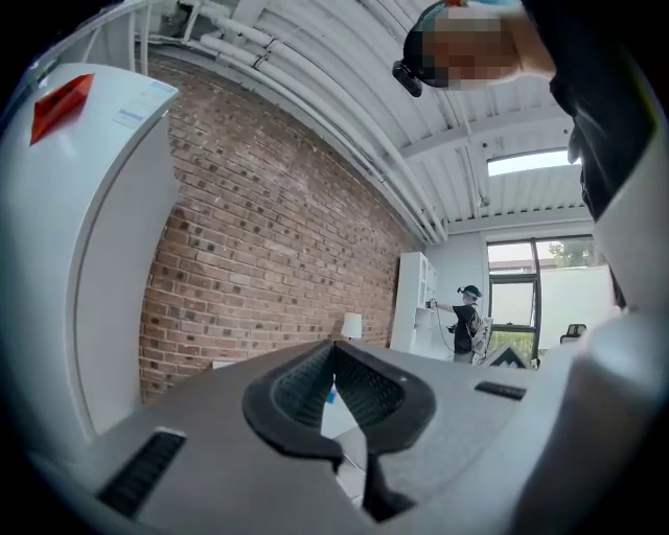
Q: Verify: the surface at (x=419, y=159) has smaller depth from the camera than the surface at (x=434, y=238). Yes or no?
A: Yes
Q: What's farther from the viewpoint: the surface at (x=195, y=347) or the surface at (x=421, y=189)?
A: surface at (x=421, y=189)
Q: quick q: the surface at (x=428, y=160) under 12ft from the cam? Yes or no?
A: Yes
